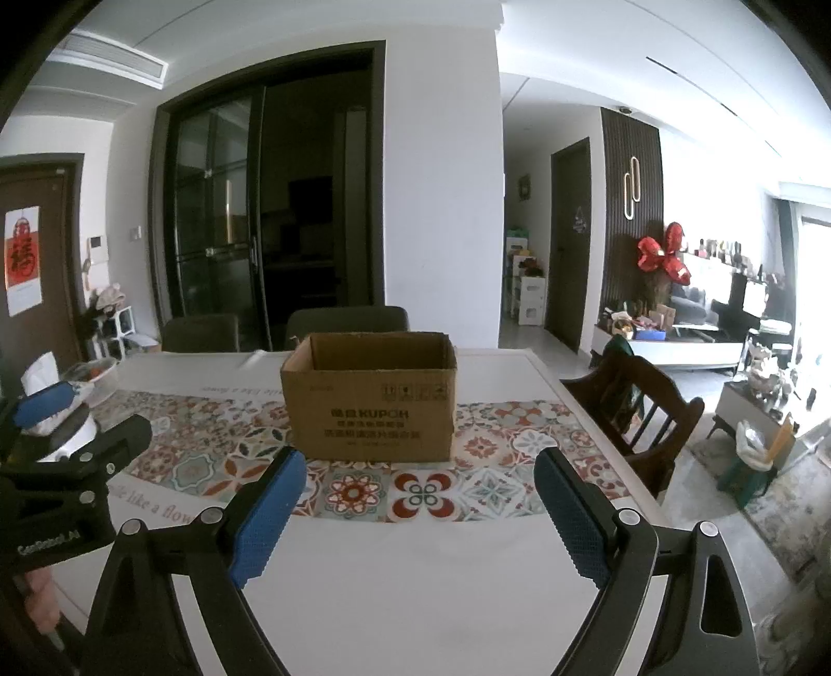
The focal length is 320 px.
<question>To set a cup down right next to the red bow, which side of the image should it go on, left or right?</question>
<answer>right</answer>
<question>If the frame stays fixed, which way must the picture move to put the red bow in the centre, left or right?</question>
<answer>left</answer>
